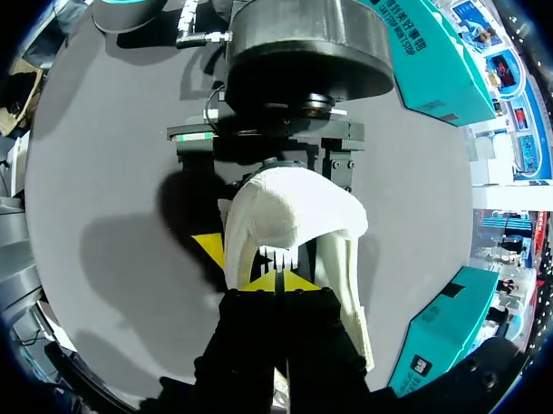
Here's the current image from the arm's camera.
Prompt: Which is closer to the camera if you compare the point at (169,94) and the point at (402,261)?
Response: The point at (169,94).

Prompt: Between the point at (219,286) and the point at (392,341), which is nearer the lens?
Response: The point at (219,286).

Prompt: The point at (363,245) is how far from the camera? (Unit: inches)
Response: 8.4 inches.

